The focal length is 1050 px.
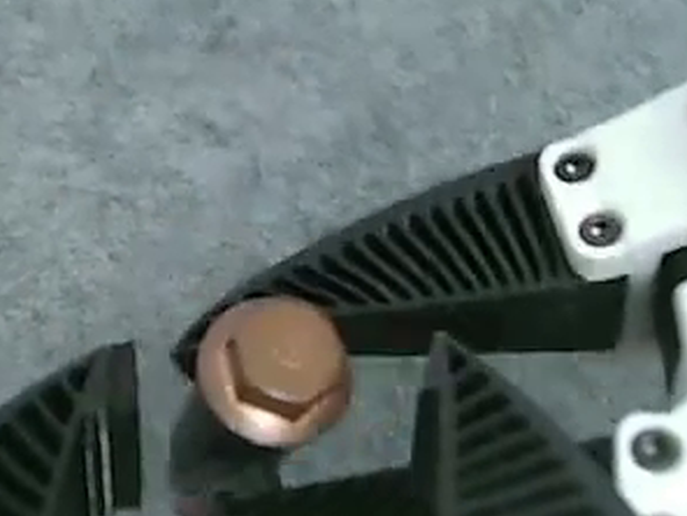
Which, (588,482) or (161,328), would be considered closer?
(588,482)

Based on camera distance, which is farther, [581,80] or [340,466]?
[581,80]

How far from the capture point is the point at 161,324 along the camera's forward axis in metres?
0.278

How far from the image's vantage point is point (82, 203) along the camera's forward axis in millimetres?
282

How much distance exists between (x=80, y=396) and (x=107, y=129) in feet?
0.626

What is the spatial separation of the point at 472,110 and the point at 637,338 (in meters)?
0.233

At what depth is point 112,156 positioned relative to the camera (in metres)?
0.293

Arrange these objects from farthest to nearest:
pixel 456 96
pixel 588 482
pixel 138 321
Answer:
1. pixel 456 96
2. pixel 138 321
3. pixel 588 482

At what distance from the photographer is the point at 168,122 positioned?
309 mm

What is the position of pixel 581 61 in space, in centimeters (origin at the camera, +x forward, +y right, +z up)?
(42.0, 9.0, 7.6)

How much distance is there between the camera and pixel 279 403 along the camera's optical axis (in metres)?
0.121

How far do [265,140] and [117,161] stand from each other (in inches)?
2.03

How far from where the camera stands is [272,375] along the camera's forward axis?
122 millimetres

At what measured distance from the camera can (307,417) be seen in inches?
4.86

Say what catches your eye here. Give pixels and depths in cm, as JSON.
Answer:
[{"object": "bolt", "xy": [272, 366], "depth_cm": 12.3}]

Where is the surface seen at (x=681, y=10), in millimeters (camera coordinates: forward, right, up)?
(465, 140, 105)

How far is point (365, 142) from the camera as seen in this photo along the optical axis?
345mm

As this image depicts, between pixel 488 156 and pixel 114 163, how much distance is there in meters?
0.137
